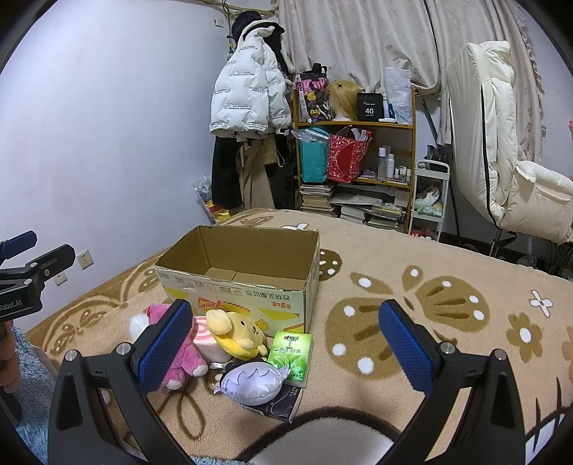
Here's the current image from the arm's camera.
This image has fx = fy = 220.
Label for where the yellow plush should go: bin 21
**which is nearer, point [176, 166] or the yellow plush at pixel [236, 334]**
yellow plush at pixel [236, 334]

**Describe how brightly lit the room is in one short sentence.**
The room is brightly lit.

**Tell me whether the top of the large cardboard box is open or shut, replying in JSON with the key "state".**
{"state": "open"}

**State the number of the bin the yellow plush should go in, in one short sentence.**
The yellow plush should go in bin 21.

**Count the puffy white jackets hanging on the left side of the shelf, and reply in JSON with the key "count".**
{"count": 1}

